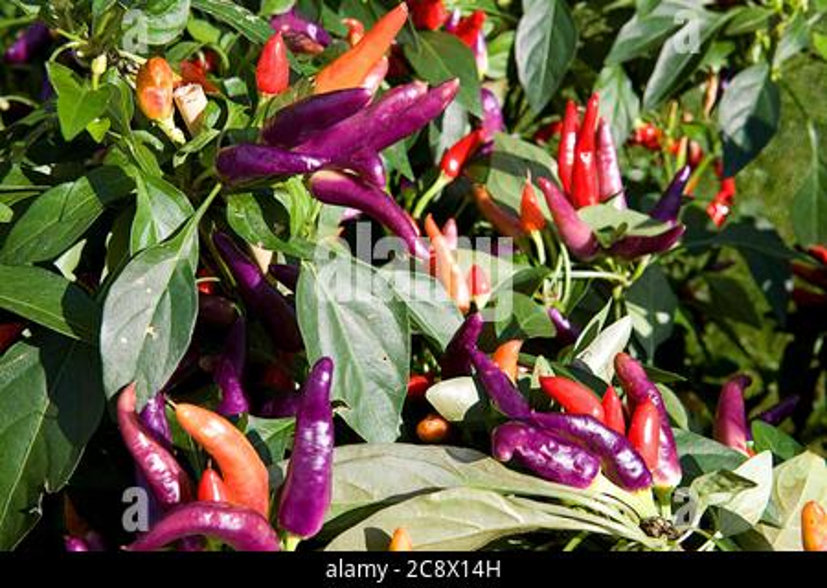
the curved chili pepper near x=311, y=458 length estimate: 4.9 cm.
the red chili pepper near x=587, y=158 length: 4.2 cm.
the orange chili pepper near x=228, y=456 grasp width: 1.0 cm.
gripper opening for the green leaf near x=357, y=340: 3.1 cm.
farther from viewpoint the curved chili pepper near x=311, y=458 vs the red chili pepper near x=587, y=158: The red chili pepper.
